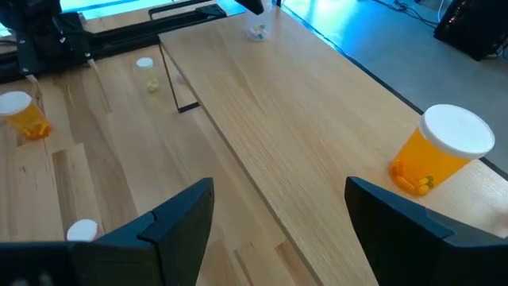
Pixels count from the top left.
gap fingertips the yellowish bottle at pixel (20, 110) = 44cm
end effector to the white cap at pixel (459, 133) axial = 7cm
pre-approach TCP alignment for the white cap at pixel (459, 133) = right by 12cm, then up by 0cm
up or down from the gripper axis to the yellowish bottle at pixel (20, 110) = down
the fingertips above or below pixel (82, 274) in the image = above
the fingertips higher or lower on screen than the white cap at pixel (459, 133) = lower
